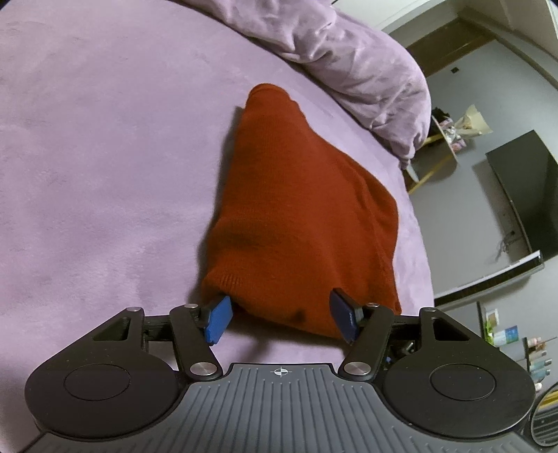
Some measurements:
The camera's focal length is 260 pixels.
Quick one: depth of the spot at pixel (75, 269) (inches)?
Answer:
4.6 inches or so.
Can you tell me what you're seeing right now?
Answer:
I see my black gripper with blue-lined fingertips at a folded rust-red piece of fabric lying on a pale purple sheet, with some clutter off to the right.
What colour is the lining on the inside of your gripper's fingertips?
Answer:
Bright blue
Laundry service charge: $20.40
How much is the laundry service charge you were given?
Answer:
$20.40
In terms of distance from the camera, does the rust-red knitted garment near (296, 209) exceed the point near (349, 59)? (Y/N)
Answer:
N.
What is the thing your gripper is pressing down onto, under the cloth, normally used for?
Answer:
It looks like a bed, which is normally used for sleeping or resting on.
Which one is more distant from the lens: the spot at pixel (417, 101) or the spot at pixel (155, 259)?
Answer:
The spot at pixel (417, 101), I'd say.
